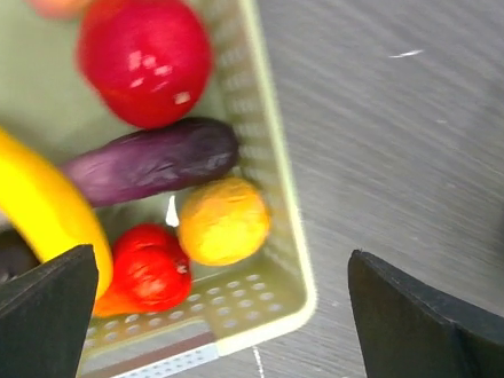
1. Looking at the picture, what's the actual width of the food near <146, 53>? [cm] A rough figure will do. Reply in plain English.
The breadth of the food near <146, 53> is about 7cm.
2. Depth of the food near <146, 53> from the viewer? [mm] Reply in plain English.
The food near <146, 53> has a depth from the camera of 226mm.
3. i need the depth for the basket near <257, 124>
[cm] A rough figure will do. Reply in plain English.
From the lens, the basket near <257, 124> is about 26cm away.
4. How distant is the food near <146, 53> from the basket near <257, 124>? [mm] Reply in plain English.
The 3D distance between the basket near <257, 124> and the food near <146, 53> comes to 73mm.
